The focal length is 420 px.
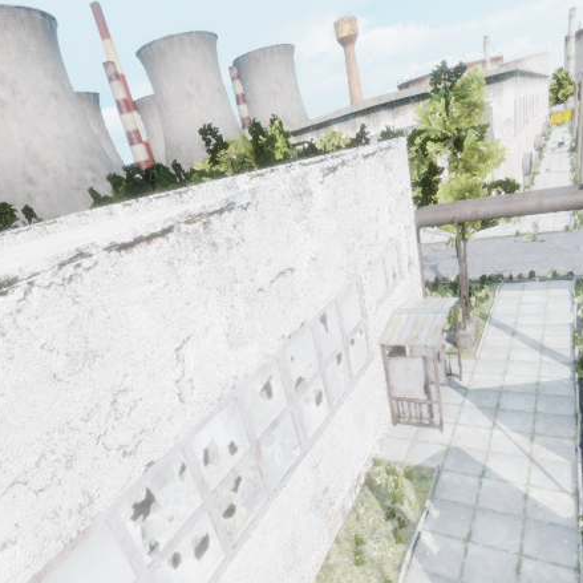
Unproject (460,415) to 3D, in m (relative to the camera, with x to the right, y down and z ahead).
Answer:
(5.19, 3.83, 12.73)

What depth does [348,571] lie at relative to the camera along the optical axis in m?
8.57

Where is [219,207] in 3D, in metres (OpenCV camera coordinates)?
(-1.08, -1.23, 6.60)

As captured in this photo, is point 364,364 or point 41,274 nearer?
point 41,274

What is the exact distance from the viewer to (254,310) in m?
7.20

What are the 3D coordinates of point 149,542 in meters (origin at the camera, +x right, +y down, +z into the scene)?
(-3.72, 6.58, 10.44)

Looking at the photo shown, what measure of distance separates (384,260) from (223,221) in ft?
23.3

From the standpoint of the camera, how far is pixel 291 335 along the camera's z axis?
26.8 ft

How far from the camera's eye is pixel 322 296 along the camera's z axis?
30.4ft

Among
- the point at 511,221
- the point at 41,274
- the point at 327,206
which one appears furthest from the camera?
the point at 511,221

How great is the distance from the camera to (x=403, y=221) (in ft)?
46.1

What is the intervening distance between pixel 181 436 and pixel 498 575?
699 cm

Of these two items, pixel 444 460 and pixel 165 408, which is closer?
pixel 165 408

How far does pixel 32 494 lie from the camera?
4015 mm

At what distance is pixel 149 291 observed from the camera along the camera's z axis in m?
5.39

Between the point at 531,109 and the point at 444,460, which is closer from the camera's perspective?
the point at 444,460

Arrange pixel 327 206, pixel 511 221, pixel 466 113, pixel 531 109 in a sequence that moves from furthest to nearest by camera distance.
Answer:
pixel 531 109, pixel 511 221, pixel 466 113, pixel 327 206

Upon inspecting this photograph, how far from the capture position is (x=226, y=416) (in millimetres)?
15451

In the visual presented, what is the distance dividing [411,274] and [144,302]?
1116cm

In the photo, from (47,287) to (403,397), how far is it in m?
10.5

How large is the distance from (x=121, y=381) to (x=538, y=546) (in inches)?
349

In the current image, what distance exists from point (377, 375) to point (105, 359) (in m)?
8.66

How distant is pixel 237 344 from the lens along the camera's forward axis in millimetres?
6775
